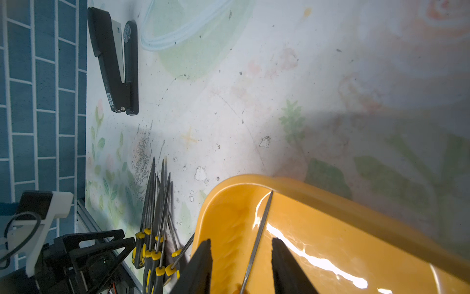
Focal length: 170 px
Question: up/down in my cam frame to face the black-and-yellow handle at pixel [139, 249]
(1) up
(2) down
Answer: (2) down

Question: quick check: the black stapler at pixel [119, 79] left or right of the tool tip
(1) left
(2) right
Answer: (1) left

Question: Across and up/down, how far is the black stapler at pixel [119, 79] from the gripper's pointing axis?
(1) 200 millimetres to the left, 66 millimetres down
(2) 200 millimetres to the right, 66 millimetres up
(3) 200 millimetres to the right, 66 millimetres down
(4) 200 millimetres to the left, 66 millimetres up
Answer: (4) 200 millimetres to the left, 66 millimetres up

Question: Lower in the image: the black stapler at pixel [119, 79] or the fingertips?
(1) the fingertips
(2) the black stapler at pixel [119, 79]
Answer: (1) the fingertips

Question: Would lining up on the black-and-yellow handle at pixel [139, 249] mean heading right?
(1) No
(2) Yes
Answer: (1) No

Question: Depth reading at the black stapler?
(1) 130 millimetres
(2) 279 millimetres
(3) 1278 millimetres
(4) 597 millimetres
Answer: (2) 279 millimetres

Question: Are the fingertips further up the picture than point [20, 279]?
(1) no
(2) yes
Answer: (2) yes

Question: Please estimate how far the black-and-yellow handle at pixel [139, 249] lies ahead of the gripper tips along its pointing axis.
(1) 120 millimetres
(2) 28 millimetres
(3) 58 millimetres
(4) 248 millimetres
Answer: (1) 120 millimetres

